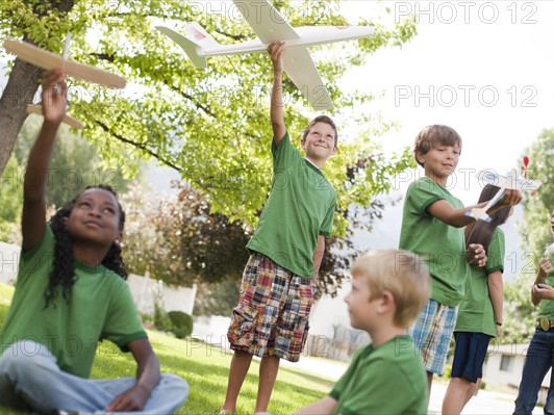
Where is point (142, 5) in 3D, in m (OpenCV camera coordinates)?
(-1.86, -2.78, 10.79)

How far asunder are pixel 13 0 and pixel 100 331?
7756 mm

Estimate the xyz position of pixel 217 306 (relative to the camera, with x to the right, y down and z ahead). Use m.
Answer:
(-4.67, 7.72, 61.01)

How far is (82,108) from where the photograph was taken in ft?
36.4

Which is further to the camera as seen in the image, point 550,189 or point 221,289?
point 221,289

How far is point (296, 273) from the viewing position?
498 centimetres

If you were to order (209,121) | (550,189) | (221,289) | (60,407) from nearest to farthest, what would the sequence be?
(60,407) → (209,121) → (550,189) → (221,289)

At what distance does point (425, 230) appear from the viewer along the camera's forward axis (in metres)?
4.65

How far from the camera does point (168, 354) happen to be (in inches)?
446

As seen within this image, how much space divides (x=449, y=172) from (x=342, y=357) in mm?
38834

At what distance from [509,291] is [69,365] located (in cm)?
3736

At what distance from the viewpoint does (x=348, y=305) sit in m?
3.07

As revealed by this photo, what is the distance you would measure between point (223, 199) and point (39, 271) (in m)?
8.25

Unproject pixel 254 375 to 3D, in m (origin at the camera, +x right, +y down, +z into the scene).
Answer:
(-0.32, 2.44, 11.32)

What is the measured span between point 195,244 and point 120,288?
1952 centimetres

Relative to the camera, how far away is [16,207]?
48712 millimetres

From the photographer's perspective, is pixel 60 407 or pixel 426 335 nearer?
pixel 60 407

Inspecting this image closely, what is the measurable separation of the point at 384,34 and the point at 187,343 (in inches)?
382

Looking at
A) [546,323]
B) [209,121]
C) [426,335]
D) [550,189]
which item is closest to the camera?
[426,335]

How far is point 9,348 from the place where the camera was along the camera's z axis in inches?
123

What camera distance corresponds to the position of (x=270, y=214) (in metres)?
5.06

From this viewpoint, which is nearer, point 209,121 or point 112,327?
point 112,327

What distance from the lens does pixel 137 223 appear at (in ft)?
95.9
